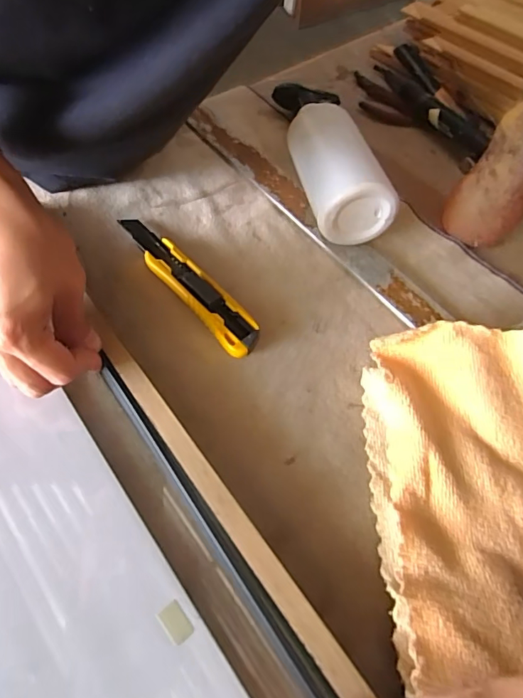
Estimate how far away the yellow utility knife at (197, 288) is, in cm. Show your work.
Edges: (130, 219), (253, 349)
Real span parallel to the image plane ≈ 15.1 cm
Apparent span = sqrt((253 - 130)^2 + (349 - 219)^2) = 179 px
Focal length ≈ 490 px
Depth = focal length * real span / apparent span = 490 * 15.1 / 179 = 41.3 cm
